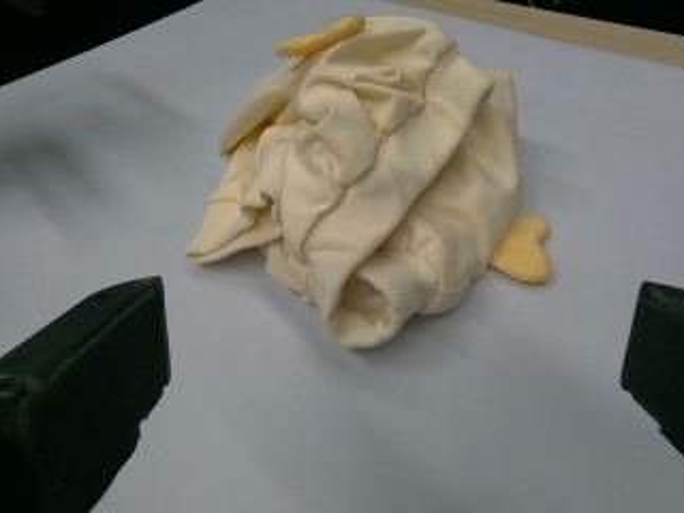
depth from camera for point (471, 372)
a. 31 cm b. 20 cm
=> b. 20 cm
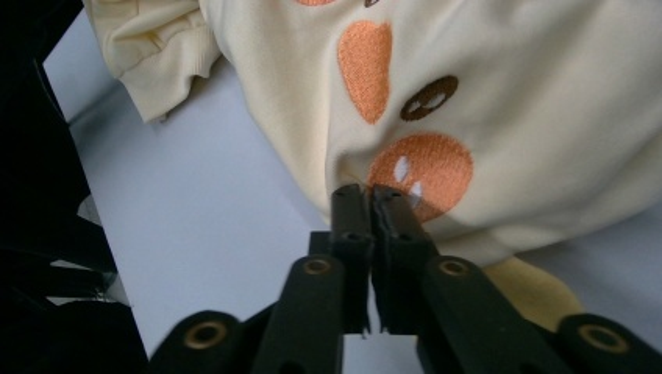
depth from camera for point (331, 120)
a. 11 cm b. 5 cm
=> a. 11 cm
